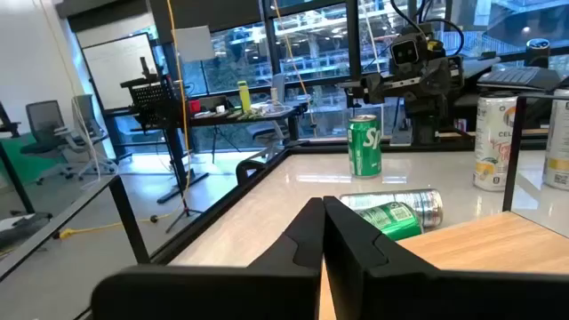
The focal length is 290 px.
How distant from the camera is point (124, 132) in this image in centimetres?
398.8

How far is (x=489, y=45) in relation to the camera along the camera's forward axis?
274.1 centimetres

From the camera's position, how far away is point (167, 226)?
7.746 feet

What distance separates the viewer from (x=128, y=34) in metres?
3.48

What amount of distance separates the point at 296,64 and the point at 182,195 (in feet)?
6.50

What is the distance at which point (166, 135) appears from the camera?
2.68 m

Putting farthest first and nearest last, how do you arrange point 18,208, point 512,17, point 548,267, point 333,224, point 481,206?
point 18,208 > point 512,17 > point 481,206 > point 548,267 > point 333,224

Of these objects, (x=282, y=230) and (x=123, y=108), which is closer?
(x=282, y=230)

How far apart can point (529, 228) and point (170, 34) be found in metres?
3.66

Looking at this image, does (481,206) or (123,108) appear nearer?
(481,206)

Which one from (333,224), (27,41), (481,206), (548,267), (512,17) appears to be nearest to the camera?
(333,224)

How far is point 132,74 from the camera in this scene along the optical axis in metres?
3.37

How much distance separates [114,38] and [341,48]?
279.1 centimetres

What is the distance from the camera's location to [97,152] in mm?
3735

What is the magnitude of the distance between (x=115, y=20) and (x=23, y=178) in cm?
231.4

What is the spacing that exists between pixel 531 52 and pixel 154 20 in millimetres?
3578

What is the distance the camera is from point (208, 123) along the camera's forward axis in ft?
7.52

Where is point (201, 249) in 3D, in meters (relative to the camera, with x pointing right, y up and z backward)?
(-0.131, -0.132, -0.439)

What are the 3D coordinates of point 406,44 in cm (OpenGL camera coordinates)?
(22.6, 22.3, -54.1)

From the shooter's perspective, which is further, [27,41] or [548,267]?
[27,41]

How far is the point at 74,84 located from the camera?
3.65 meters

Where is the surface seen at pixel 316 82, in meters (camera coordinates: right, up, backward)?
(0.360, 0.973, -3.471)

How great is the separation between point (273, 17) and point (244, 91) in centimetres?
149.0
